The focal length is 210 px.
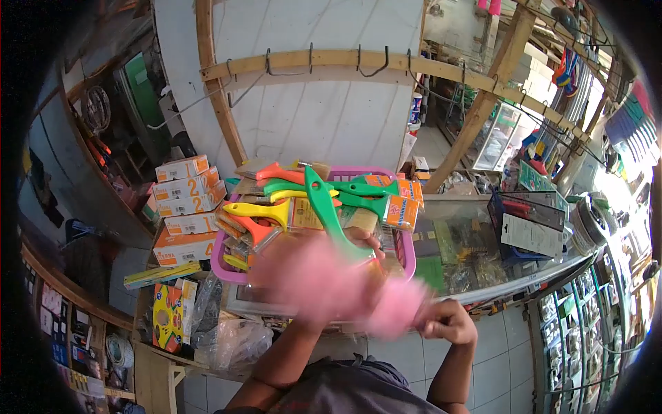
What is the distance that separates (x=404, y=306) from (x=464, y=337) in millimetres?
157

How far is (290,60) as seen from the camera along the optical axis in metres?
0.361

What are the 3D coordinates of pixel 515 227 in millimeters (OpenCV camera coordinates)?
(501, 45, 464)

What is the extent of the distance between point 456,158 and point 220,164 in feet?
2.661

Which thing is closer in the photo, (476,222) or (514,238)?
(514,238)

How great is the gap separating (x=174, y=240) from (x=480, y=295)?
93.6 cm

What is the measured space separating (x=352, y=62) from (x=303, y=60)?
4.11 inches

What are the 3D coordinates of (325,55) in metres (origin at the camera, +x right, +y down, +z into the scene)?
(-0.036, -0.329, 0.358)

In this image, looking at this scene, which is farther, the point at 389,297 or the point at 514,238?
the point at 514,238

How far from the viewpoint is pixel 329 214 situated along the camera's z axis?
249 millimetres

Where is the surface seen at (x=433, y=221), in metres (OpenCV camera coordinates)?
(0.355, 0.039, 0.781)

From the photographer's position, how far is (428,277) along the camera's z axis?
0.659 m

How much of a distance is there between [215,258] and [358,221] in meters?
0.301

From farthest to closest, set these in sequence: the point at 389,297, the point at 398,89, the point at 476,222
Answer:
the point at 476,222, the point at 398,89, the point at 389,297

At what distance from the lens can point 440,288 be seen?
652 millimetres

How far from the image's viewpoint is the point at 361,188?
433 millimetres

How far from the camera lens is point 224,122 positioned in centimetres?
48.8

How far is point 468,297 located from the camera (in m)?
0.471

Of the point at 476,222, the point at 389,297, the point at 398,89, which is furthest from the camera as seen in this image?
the point at 476,222

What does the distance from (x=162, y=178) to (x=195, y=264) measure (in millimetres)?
319

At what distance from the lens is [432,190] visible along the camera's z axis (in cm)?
78.0

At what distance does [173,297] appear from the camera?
412 millimetres
